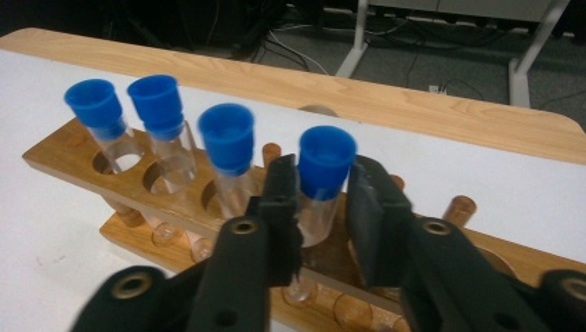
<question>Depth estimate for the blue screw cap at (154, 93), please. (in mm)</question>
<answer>The camera is 105 millimeters from the blue screw cap at (154, 93).</answer>
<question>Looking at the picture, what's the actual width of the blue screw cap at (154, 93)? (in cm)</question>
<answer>Best guess: 1.5 centimeters.</answer>
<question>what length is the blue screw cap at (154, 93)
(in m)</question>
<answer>Somewhere around 0.023 meters.</answer>
